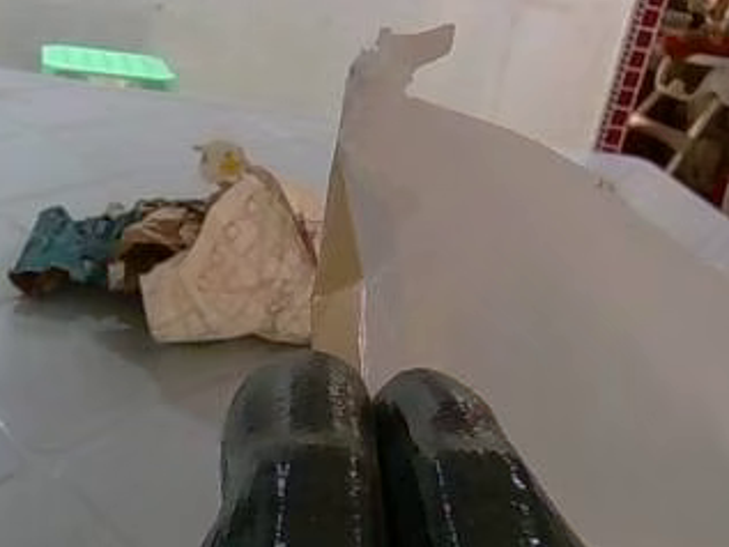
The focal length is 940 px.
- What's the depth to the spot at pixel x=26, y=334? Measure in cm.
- 40.6 centimeters
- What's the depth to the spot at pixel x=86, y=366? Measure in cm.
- 38.8 centimeters
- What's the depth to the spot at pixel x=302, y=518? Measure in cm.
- 6.6 centimeters
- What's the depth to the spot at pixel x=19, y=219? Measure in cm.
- 53.8 centimeters
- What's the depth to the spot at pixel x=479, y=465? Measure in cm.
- 7.3 centimeters
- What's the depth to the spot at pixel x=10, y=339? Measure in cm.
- 39.9 centimeters
